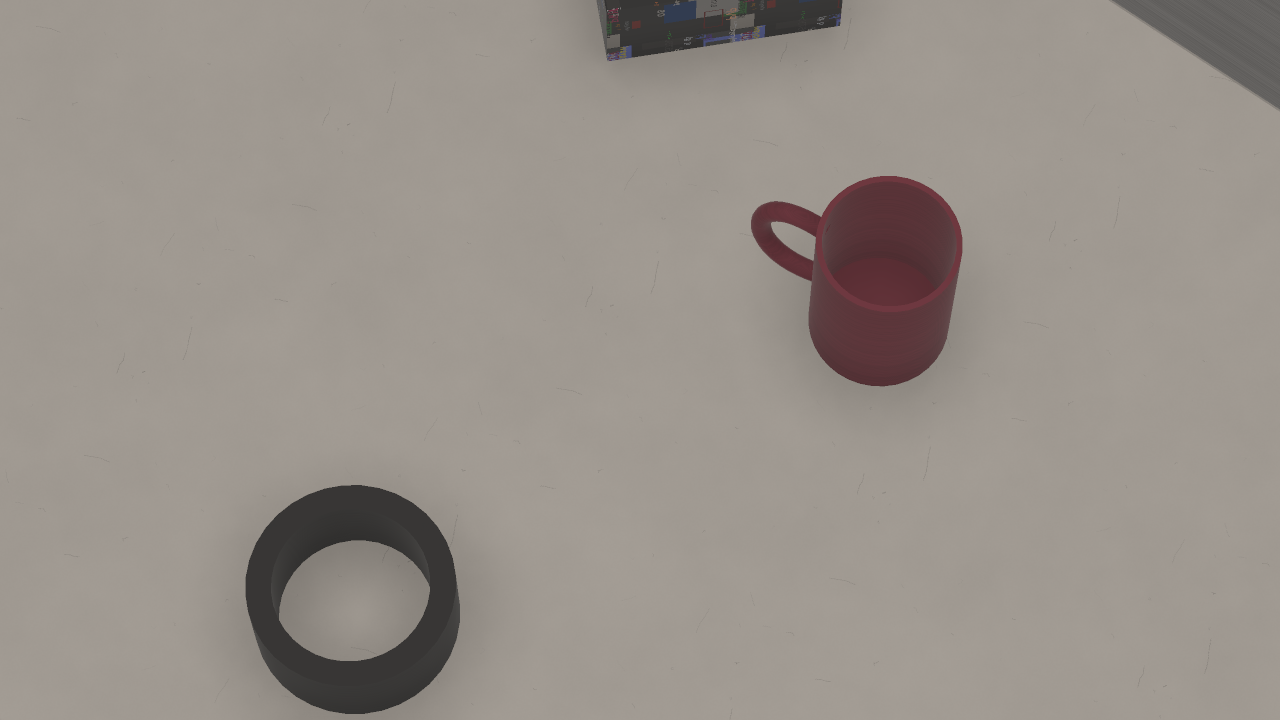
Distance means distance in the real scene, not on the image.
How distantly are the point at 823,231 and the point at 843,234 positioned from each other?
5.3 cm

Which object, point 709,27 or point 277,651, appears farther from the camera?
point 709,27

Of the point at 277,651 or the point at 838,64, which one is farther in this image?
the point at 838,64

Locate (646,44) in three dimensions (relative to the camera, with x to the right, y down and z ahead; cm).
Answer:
(0.3, -16.0, 221.1)

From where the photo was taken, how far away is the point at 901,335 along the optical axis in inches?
82.54

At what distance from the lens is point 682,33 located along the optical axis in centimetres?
220.6

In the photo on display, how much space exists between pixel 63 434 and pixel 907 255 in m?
0.428

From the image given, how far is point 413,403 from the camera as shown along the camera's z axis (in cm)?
215.8

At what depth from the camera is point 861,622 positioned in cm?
211.8

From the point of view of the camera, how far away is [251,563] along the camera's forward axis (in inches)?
81.84

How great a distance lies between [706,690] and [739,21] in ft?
1.134

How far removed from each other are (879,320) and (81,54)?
1.469 feet

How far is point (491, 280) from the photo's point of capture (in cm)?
218.1

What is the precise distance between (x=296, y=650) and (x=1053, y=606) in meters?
0.369

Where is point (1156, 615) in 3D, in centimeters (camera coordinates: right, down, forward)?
(25.1, 12.4, 211.9)

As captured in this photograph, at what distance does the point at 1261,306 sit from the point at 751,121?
273 mm

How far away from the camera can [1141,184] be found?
2199 mm

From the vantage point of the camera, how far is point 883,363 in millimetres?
2131

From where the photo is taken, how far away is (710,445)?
2.150m

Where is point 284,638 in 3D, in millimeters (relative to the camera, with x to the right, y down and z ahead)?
(-169, 132, 2066)
